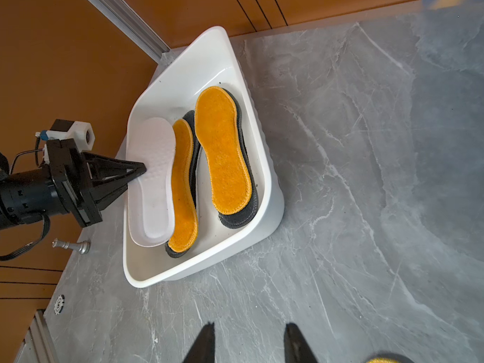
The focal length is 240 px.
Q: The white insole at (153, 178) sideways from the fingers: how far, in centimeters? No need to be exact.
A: Just about 14 centimeters left.
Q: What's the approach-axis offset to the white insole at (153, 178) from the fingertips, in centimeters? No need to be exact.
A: That'd be 26 centimeters.
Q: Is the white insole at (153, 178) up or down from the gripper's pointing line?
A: It's down.
